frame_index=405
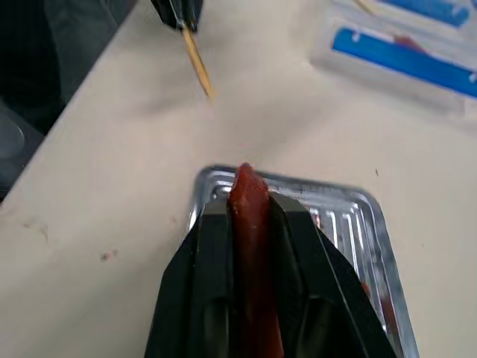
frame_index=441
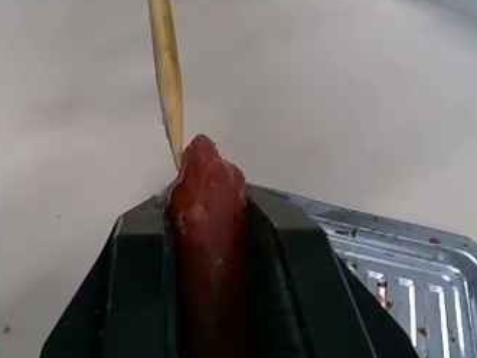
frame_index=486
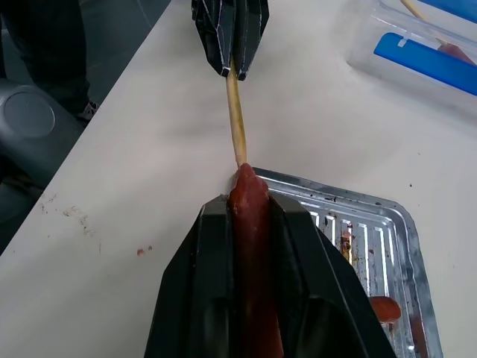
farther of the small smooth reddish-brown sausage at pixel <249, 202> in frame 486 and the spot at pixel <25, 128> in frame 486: The spot at pixel <25, 128> in frame 486
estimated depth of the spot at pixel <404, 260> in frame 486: 19.0 cm
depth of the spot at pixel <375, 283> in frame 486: 18.3 cm
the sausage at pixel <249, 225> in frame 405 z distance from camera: 8.0 cm
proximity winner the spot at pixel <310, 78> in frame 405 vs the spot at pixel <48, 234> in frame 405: The spot at pixel <48, 234> in frame 405
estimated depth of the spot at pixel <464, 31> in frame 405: 38.2 cm
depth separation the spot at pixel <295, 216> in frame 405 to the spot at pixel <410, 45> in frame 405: 20.4 cm
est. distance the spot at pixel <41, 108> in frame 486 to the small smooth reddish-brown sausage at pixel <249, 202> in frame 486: 36.1 cm
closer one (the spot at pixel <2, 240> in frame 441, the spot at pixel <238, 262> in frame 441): The spot at pixel <238, 262> in frame 441
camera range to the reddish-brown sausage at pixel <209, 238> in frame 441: 8.2 cm
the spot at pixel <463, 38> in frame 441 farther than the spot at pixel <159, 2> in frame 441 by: 19.7 cm
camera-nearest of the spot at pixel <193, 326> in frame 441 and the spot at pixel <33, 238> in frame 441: The spot at pixel <193, 326> in frame 441
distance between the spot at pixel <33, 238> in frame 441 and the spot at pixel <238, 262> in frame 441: 13.5 cm
